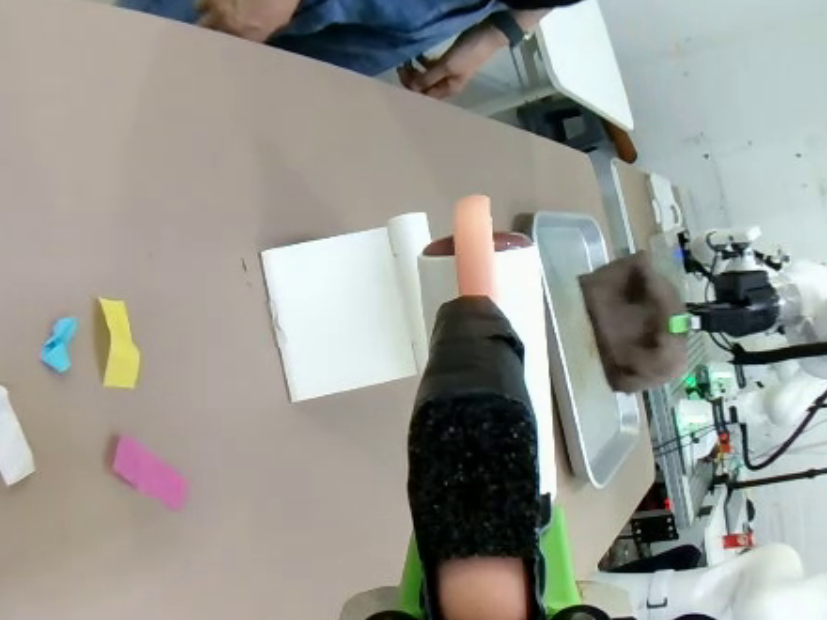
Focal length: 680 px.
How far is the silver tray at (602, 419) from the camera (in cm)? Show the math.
Actual size ≈ 36.2 cm
Edge pixels: (557, 212), (612, 475)
Apparent size = sqrt((612 - 557)^2 + (475 - 212)^2) = 269 px
Distance from the camera = focal length * actual size / apparent size = 680 * 36.2 / 269 = 91.5 cm
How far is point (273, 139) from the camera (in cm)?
47.1
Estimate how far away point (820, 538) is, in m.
3.292
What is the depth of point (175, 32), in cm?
40.2
